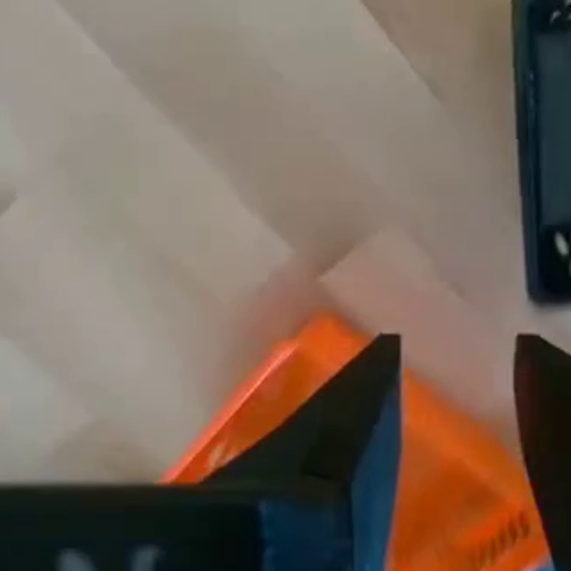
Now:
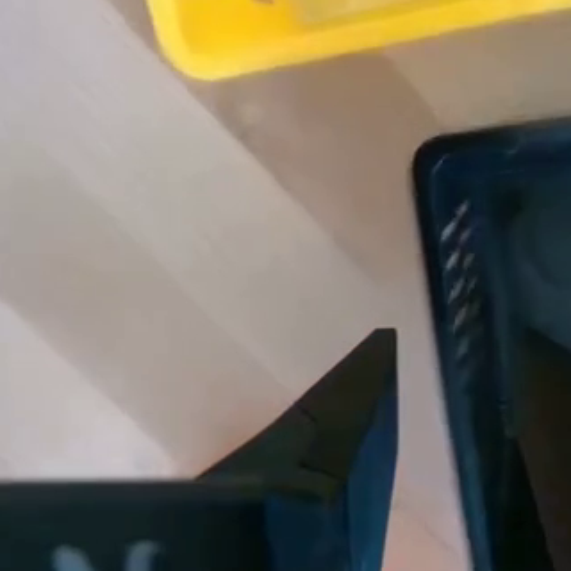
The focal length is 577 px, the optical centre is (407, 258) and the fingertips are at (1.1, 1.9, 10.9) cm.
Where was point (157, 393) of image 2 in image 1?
[287, 203]
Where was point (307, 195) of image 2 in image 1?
[407, 44]
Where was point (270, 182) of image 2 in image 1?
[377, 30]
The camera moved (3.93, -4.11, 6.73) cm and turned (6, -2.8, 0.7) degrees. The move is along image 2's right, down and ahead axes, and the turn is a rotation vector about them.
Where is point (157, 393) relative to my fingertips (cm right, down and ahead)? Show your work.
Match in image 1: (287, 203)
Lens distortion: small
Corrected for the turn = (287, 203) rotated by (-6, 2.8, -0.7) degrees = (316, 265)
Disparity in x = 316 - 157 = 159 px
Pixels from centre = 316 - 407 = -91 px
Depth = (focal length × move right - pixels from centre × move ahead) / disparity = (577 × 3.93 - (-91) × 6.73) / 159 = (2267.61 - (-612.43)) / 159 = 2880.04 / 159 = 18.1 cm
Right of the camera = (x - centre x) × depth / focal length = (157 - 407) × 18.1 / 577 = -7.8 cm
Down from the camera = (y - centre y) × depth / focal length = (393 - 258) × 18.1 / 577 = 4.2 cm
Offset = (right, down, depth) - fingertips = (-7.8, 4.2, 18.1) - (1.1, 1.9, 10.9) = (-8.9, 2.3, 7.2) cm
Between the fingers? no
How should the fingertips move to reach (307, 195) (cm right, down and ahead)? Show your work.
Match in image 1: (407, 44)
Lens distortion: small
Corrected for the turn = (407, 44) rotated by (-6, 2.8, -0.7) degrees = (433, 110)
Disparity in x = 433 - 307 = 126 px
Pixels from centre = 433 - 407 = 26 px
Depth = (focal length × move right - pixels from centre × move ahead) / disparity = (577 × 3.93 - 26 × 6.73) / 126 = (2267.61 - 174.98) / 126 = 2092.63 / 126 = 16.6 cm
Right of the camera = (x - centre x) × depth / focal length = (307 - 407) × 16.6 / 577 = -2.9 cm
Down from the camera = (y - centre y) × depth / focal length = (195 - 258) × 16.6 / 577 = -1.8 cm
Offset = (right, down, depth) - fingertips = (-2.9, -1.8, 16.6) - (1.1, 1.9, 10.9) = (-4.0, -3.7, 5.7) cm
Between the fingers? no
